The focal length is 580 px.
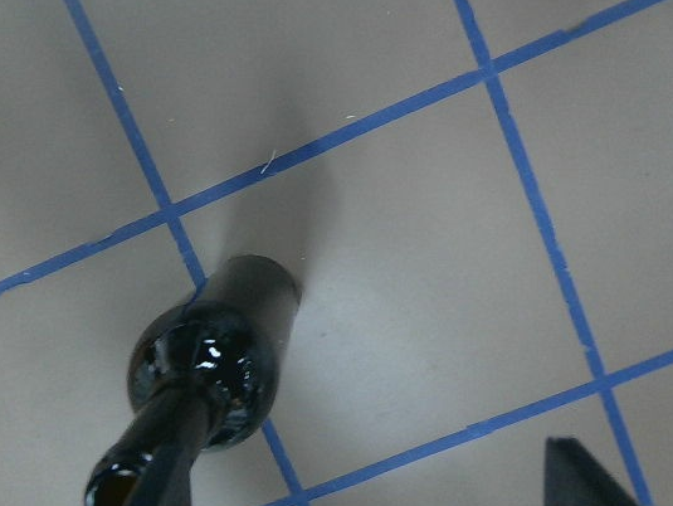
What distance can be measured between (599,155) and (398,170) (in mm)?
138

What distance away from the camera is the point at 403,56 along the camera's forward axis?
0.392 meters

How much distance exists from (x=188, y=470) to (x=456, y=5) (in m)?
0.346

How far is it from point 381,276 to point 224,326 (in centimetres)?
17.4

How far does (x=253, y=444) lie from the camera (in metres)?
0.449

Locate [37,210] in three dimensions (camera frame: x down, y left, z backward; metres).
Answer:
(-0.031, 0.219, -0.419)

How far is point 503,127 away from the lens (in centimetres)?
40.0

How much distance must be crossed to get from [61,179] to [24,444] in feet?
0.699

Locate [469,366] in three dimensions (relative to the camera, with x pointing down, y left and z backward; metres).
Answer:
(0.084, -0.098, -0.433)

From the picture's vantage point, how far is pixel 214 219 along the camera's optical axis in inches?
16.42

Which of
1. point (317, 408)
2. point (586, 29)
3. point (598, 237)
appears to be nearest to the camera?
point (586, 29)

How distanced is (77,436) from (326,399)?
7.76 inches

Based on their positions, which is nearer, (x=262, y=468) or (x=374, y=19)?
(x=374, y=19)

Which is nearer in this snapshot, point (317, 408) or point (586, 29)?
point (586, 29)

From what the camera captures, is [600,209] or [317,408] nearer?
[600,209]

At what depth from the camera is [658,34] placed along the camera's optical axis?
1.264 feet

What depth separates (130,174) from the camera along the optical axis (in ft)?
1.353

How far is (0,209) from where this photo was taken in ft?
1.378

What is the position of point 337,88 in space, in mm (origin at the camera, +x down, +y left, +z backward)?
(-113, -1, -398)

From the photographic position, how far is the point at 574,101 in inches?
15.55

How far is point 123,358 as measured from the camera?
1.440 ft

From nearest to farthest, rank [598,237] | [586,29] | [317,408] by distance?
[586,29]
[598,237]
[317,408]

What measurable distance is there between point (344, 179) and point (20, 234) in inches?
9.51
